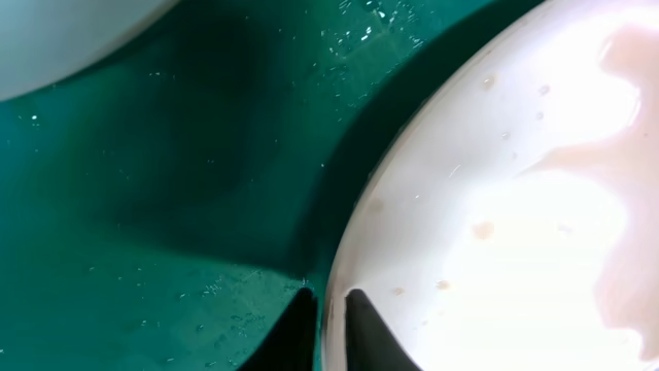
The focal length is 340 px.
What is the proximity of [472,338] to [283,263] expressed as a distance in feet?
0.25

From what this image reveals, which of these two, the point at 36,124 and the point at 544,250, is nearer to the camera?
the point at 36,124

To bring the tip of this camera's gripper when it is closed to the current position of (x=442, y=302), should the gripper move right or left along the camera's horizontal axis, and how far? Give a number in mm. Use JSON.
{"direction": "right", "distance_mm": 38}

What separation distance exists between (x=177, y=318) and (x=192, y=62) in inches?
2.97

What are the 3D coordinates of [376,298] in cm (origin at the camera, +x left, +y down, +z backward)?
(-1.4, 3.6, -10.6)

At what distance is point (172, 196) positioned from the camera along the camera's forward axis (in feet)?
0.29

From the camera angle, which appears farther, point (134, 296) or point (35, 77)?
point (134, 296)

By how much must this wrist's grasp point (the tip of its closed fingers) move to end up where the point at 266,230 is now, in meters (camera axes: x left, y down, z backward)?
(0.018, -0.021, -0.001)

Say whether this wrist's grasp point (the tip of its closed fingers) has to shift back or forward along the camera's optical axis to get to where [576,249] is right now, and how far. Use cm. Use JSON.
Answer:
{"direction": "forward", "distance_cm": 1.9}

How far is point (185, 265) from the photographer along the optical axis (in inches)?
3.79

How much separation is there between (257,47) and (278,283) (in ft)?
0.22

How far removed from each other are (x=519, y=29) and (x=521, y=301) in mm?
90

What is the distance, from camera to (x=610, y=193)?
0.352 ft

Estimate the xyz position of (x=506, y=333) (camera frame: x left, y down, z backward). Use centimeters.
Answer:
(-6.5, 5.4, -12.2)

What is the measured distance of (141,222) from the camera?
9.0cm

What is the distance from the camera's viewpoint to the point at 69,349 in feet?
0.33

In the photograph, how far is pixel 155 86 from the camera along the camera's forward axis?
78mm

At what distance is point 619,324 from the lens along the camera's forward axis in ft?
0.43

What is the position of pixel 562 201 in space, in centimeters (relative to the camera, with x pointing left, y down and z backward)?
(-7.4, 0.5, -10.5)

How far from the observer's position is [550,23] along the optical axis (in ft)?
0.28

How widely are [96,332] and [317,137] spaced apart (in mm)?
89

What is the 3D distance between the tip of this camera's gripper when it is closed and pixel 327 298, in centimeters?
0.9

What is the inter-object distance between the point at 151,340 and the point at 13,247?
45 mm

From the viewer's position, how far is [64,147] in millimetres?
80
